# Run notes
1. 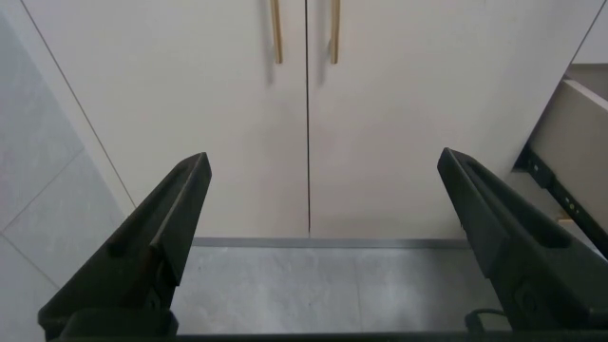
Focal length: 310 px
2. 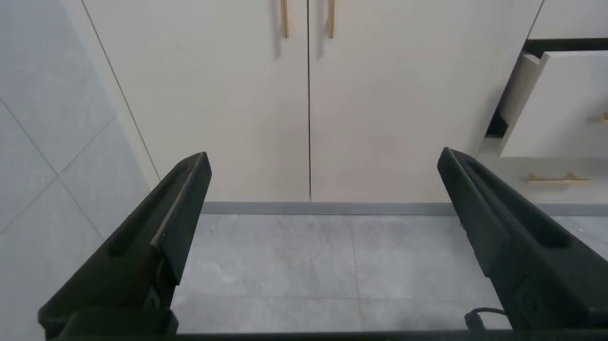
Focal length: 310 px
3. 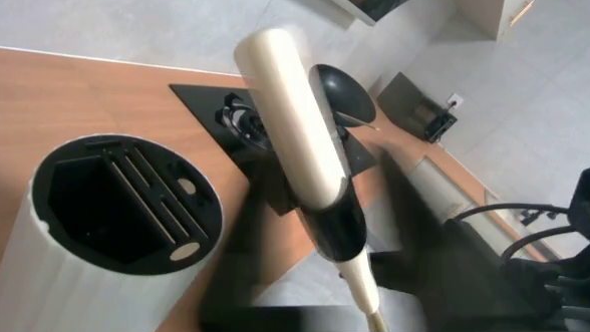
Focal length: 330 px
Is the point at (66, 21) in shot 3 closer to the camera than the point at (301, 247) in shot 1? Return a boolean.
true
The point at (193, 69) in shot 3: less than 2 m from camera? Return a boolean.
true
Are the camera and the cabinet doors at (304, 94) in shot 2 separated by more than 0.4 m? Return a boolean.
true
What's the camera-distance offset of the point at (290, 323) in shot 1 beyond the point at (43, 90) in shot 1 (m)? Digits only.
0.239
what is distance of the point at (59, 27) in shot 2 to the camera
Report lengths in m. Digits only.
0.528
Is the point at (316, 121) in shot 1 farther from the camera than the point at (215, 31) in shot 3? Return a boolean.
false
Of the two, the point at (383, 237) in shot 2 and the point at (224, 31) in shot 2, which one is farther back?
point at (383, 237) in shot 2
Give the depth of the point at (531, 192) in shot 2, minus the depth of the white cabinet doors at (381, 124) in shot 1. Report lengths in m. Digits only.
0.319
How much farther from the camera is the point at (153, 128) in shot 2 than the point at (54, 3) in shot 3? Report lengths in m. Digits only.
0.180
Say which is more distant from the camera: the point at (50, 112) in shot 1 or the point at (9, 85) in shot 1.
point at (50, 112) in shot 1
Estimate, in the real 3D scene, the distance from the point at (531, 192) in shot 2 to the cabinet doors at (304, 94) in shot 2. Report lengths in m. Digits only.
0.726
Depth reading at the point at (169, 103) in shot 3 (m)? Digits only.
0.686
